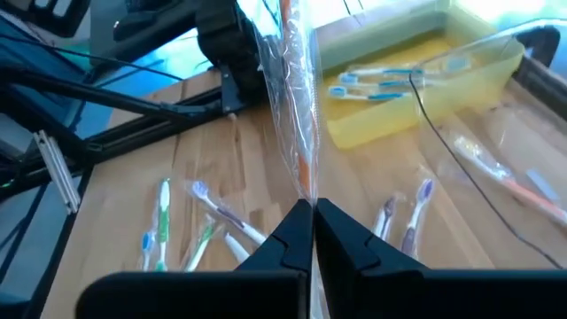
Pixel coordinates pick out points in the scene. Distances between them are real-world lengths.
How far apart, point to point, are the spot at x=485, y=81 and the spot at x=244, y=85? 35.5 cm
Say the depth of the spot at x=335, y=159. 39.8 cm
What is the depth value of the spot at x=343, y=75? 47.6 cm
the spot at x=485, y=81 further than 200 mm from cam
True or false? True
